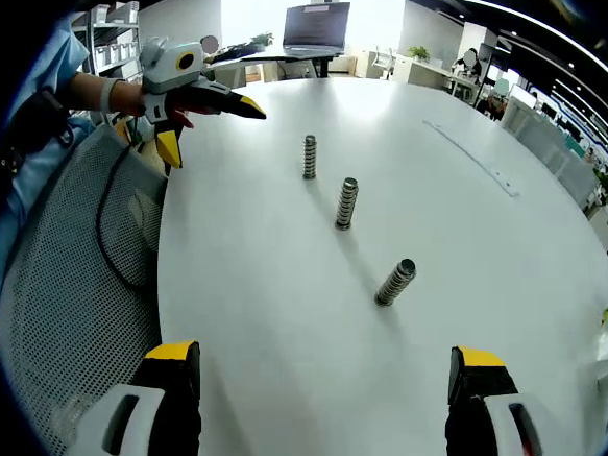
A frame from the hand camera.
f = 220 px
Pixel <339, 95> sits 53.6cm from the camera.
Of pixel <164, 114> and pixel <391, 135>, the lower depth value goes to pixel <164, 114>.
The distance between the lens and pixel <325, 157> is 31.5cm.
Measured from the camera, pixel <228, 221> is 23.6cm away.
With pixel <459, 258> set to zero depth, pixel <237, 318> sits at -3.4cm.
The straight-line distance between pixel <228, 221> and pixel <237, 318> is 11.0cm.
